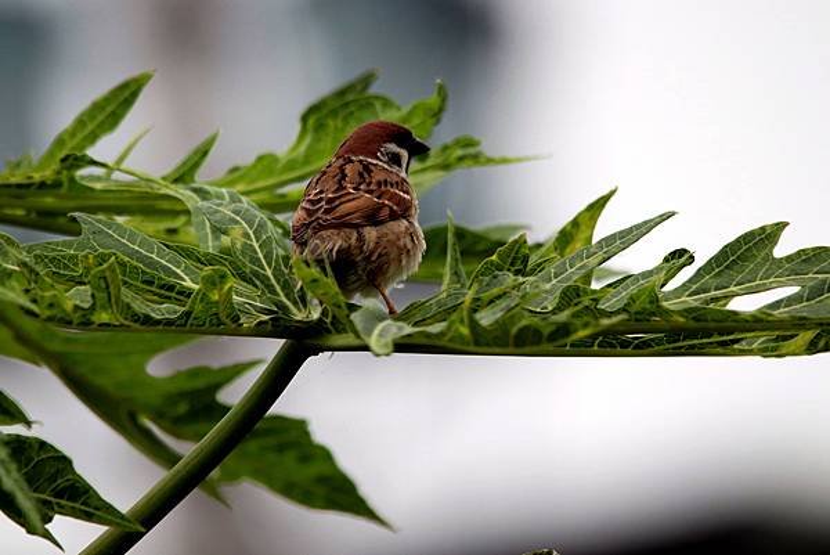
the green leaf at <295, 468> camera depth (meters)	1.20
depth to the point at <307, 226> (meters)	1.15
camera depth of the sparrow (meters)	1.22
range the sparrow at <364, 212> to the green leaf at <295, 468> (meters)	0.13
